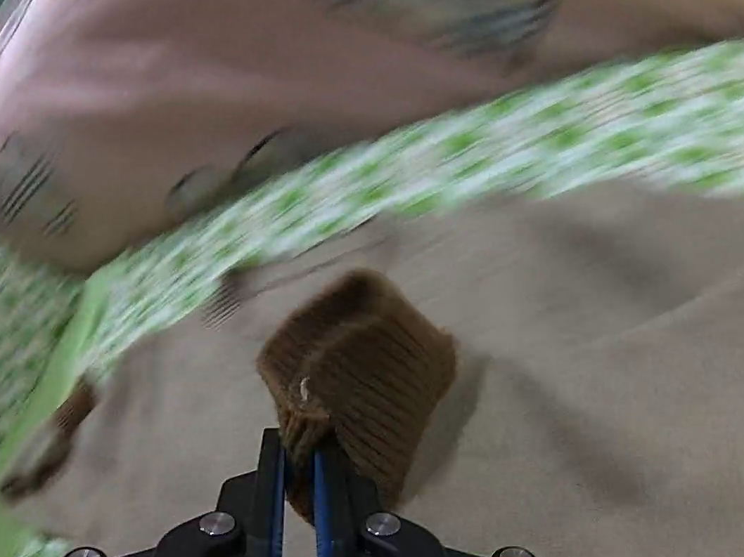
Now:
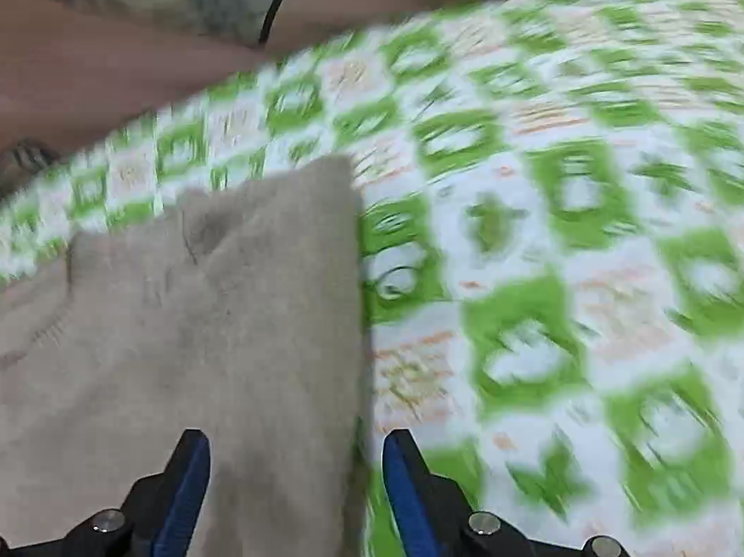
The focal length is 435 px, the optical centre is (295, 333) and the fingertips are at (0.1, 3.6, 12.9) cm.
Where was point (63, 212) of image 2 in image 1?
[336, 198]
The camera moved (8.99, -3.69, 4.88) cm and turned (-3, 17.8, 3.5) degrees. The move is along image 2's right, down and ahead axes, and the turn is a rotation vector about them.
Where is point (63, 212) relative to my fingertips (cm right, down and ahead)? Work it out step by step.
In image 1: (336, 198)
Lens distortion: too large to triangulate
Depth by eye ~ 26.1 cm
Right of the camera ~ -16.0 cm
Down from the camera ~ -8.3 cm
Offset = (right, down, depth) - fingertips = (-16.0, -8.3, 26.1) - (0.1, 3.6, 12.9) = (-16.1, -11.9, 13.2) cm
Is that point where the fingertips would close? no
